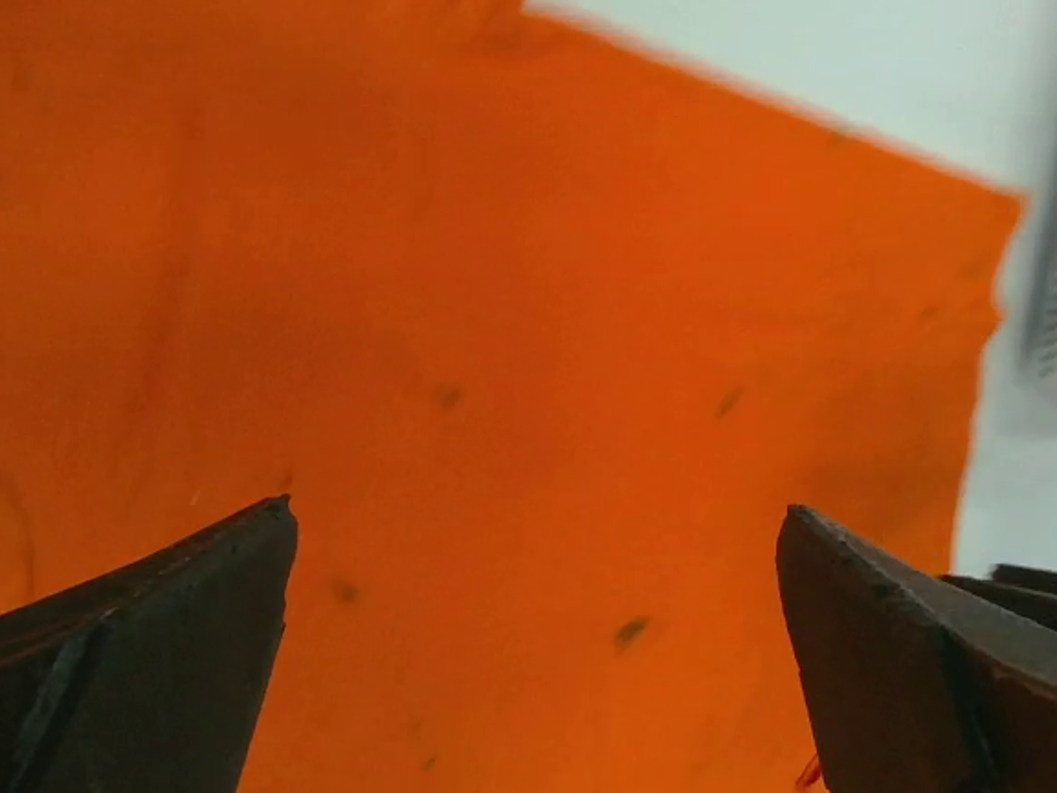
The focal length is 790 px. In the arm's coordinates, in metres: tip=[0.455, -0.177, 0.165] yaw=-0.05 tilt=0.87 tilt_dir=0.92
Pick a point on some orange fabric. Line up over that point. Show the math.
Orange fabric: at (261, 224)
Where the gripper would land: (305, 397)
Gap right in the image: about -0.012 m
Gap up in the image: about 0.057 m
Image right, in the arm's axes = (cos(yaw), sin(yaw)) = (cos(-0.05), sin(-0.05)) = (0.999, -0.050)
Image up, in the arm's axes = (-sin(yaw), cos(yaw)) = (0.050, 0.999)
Move = gap right * image right + gap up * image up = -0.012 * (0.999, -0.050) + 0.057 * (0.050, 0.999) = (-0.009, 0.058) m
Goal = tip + move = (0.455, -0.177) + (-0.009, 0.058) = (0.446, -0.119) m
Length of the move = sqrt((-0.009)^2 + 0.058^2) = 0.059 m
Lined up before moving (within 0.02 m)? 0.059 >= 0.02, so no
